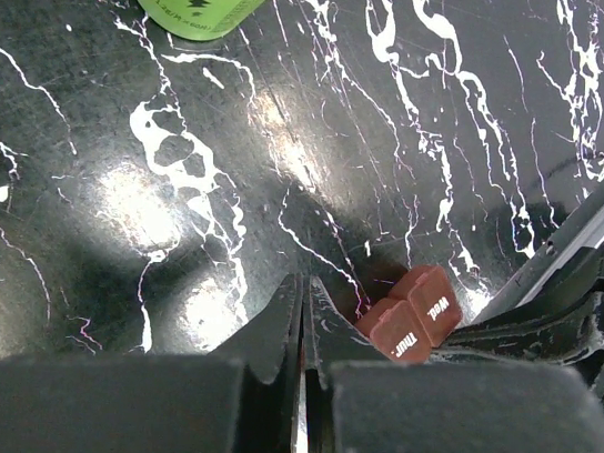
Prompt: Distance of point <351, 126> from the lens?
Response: around 22.0 centimetres

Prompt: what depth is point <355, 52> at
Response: around 22.0 centimetres

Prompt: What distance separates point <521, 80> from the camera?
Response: around 29.0 centimetres

